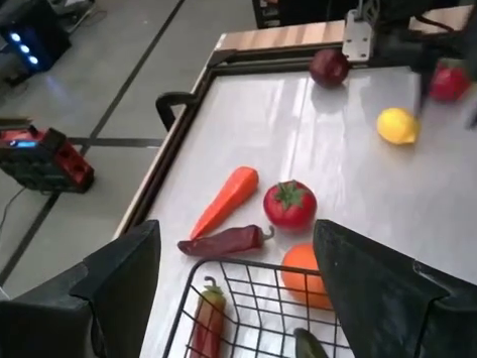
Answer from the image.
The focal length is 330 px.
### Can the hand, opened 0.028 m, get around the red tomato seen at [289, 203]?
no

### which one is more distant the orange or the red apple seen at [330, 65]
the red apple

